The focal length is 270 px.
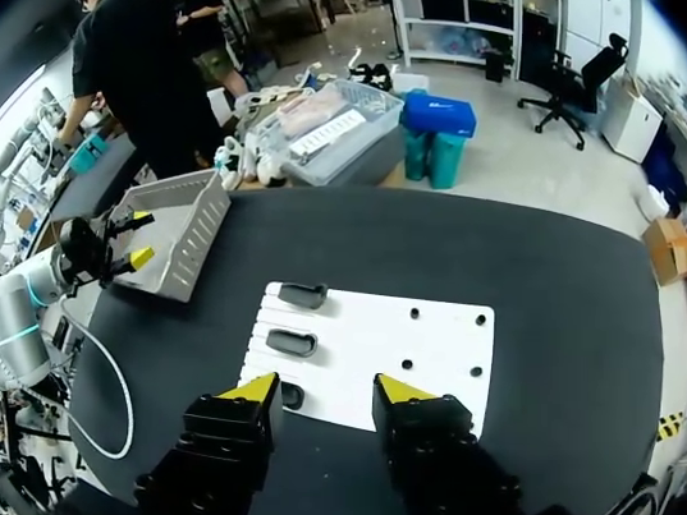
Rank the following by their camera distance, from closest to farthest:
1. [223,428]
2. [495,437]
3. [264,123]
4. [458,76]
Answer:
[223,428] → [495,437] → [264,123] → [458,76]

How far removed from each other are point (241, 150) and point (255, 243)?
66.7 centimetres

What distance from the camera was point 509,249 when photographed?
0.327 meters

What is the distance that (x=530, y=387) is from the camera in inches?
9.22

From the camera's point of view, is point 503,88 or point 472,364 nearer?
point 472,364

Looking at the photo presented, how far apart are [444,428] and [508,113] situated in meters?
2.418

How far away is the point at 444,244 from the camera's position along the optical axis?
1.154 feet

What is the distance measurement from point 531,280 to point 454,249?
0.119m

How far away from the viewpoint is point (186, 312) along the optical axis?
381mm

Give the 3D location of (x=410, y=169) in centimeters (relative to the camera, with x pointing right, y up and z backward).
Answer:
(36.1, 47.8, -137.5)

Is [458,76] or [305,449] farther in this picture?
[458,76]

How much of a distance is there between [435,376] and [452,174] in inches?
48.63

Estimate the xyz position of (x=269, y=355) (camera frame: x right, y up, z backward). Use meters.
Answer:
(-0.092, -0.123, -0.312)

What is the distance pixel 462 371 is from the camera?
26.0cm

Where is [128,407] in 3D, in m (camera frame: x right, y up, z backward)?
(-0.377, -0.259, -0.306)

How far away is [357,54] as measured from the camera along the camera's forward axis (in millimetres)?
2717

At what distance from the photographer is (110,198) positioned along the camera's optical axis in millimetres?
831

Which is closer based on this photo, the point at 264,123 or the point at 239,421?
the point at 239,421

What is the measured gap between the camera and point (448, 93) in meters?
1.913

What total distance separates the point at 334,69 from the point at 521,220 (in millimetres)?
3073

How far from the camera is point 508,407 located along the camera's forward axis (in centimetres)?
23.1

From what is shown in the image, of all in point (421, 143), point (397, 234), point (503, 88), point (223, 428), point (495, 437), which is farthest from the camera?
point (503, 88)

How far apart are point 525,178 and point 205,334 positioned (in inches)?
68.28
